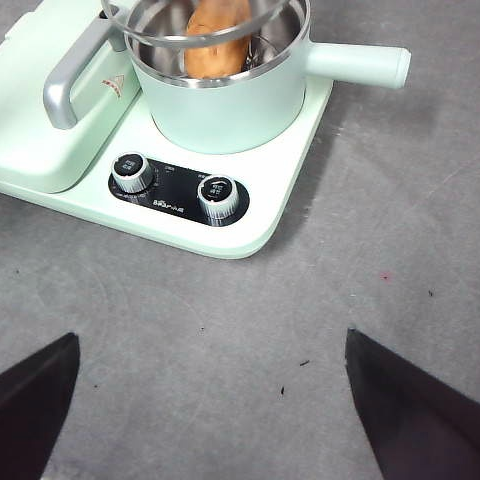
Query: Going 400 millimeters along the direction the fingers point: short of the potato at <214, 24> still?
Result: No
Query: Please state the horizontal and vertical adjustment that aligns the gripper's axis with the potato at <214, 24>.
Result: Right 2 millimeters / up 102 millimeters
